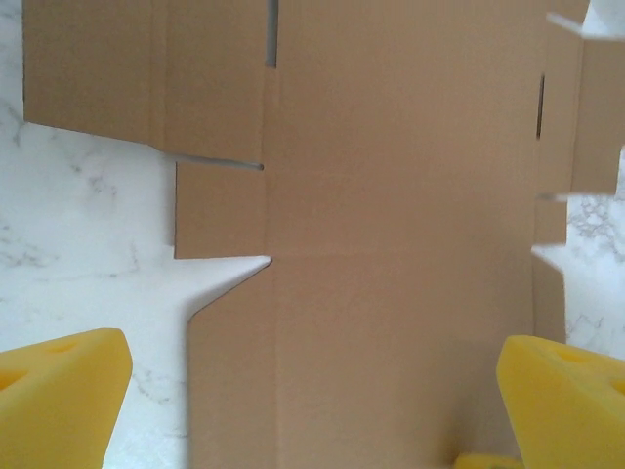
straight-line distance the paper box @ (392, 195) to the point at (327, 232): 58 mm
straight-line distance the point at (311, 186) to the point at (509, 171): 208 mm
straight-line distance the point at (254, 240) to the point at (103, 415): 122 mm
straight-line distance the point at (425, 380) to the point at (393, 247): 99 mm
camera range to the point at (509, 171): 332 mm
